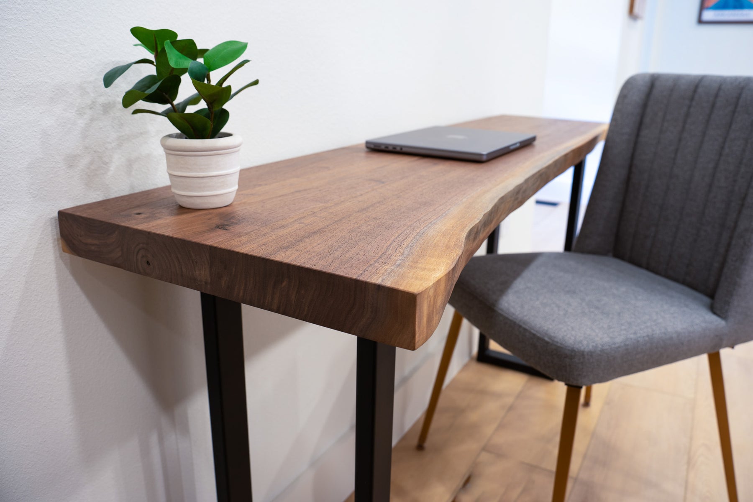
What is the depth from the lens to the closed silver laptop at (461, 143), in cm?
103.4
